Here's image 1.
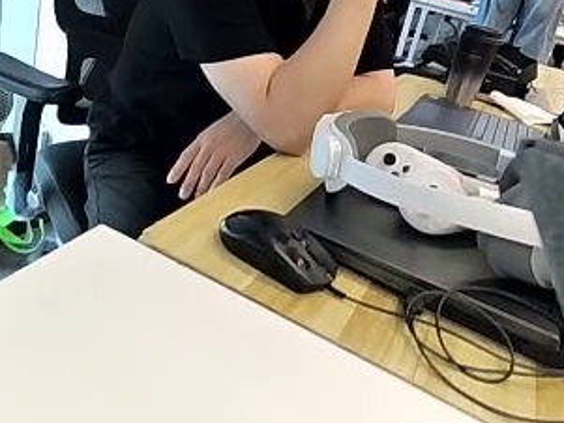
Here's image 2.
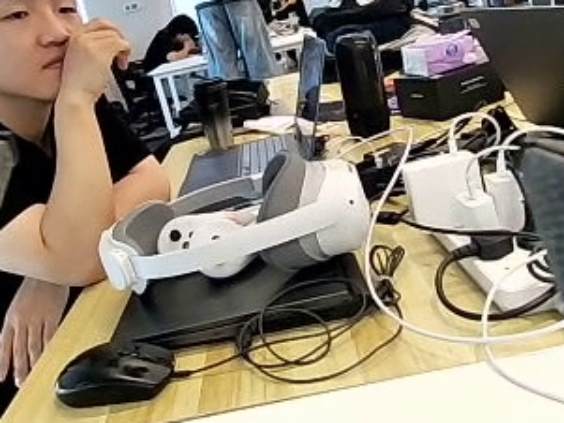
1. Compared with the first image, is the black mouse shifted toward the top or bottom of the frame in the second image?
Bottom
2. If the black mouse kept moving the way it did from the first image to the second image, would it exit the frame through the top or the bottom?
The bottom
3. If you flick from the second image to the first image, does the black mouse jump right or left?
Right
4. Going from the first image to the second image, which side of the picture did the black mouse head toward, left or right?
Left
